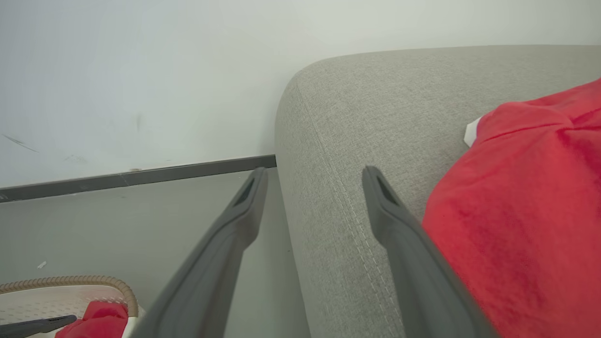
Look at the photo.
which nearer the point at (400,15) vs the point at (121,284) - The point at (121,284).
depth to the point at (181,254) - 491 millimeters.
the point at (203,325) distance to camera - 55 millimeters.
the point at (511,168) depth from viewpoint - 111 millimeters.
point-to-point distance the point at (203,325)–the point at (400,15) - 521 millimeters.
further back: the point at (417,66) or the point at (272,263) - The point at (272,263).
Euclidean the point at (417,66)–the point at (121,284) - 470 millimeters.
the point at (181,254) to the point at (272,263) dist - 188 millimeters.
